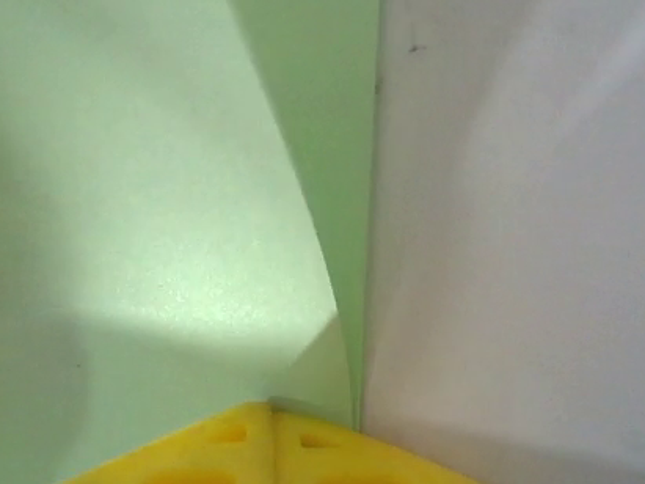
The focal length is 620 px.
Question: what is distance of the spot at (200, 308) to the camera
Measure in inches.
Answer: 3.3 inches.

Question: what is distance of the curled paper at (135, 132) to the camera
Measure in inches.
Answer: 3.2 inches.

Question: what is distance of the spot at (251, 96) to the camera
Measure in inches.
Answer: 2.8 inches.

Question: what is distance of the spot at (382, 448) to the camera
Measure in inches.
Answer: 3.1 inches.

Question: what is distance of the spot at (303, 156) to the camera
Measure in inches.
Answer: 2.8 inches.

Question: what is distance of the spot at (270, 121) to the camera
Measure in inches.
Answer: 2.8 inches.

